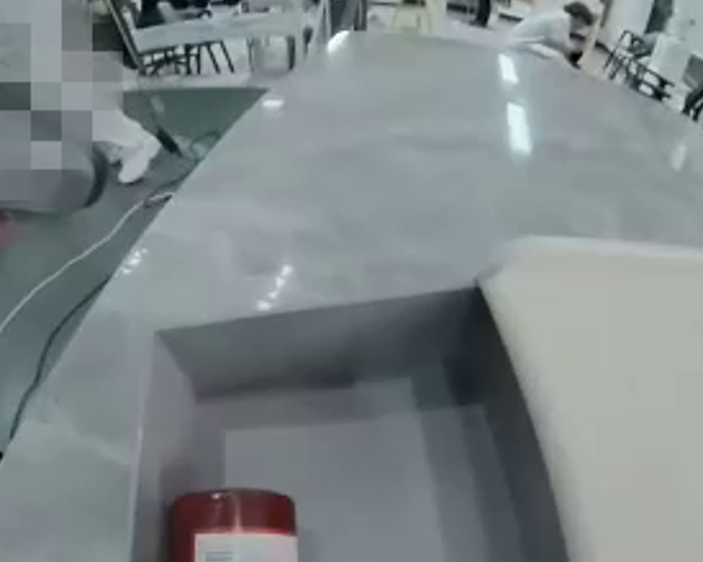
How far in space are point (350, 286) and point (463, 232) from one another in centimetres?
9.6

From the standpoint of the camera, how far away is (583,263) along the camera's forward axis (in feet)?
0.478

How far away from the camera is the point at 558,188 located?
33.8cm

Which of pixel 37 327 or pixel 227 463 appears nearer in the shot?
pixel 227 463

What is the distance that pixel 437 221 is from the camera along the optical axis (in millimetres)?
284

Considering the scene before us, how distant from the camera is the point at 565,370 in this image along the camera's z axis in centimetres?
11.7

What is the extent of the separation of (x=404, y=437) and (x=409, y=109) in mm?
363

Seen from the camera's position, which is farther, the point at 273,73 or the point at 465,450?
the point at 273,73

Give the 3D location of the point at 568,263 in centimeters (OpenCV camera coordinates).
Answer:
(7.9, -0.9, 14.5)

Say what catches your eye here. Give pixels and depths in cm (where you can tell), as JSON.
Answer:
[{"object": "small red-brown bottle", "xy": [239, 550]}, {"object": "open white box", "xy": [406, 360], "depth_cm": 17.2}]

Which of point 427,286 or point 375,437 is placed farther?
point 427,286

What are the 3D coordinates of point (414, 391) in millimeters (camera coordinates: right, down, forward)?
(29, 48, 173)

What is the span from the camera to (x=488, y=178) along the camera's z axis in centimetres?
33.3

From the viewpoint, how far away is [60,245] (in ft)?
4.306

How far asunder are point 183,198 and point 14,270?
1.521m

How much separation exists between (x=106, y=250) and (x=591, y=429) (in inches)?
60.89

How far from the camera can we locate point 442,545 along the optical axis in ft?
0.430

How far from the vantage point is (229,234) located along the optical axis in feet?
0.845
